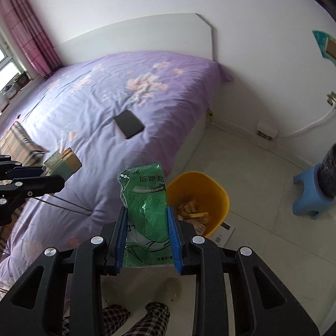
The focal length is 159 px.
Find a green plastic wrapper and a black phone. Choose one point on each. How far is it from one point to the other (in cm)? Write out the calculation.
Green plastic wrapper: at (145, 202), depth ~ 12.4 cm
Black phone: at (129, 123), depth ~ 55.2 cm
Offset in the image plane ~ 20.4 cm
Depth offset = 55.2 - 12.4 = 42.8 cm
Distance = sqrt(offset in the image plane**2 + depth offset**2) = sqrt(20.4**2 + 42.8**2) = 47.4 cm
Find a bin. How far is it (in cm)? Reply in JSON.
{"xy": [219, 204], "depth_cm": 51.8}
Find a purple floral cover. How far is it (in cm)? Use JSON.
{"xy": [110, 103], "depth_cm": 67.2}
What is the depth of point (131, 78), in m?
0.736
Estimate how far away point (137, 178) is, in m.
0.135
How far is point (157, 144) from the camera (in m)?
0.495
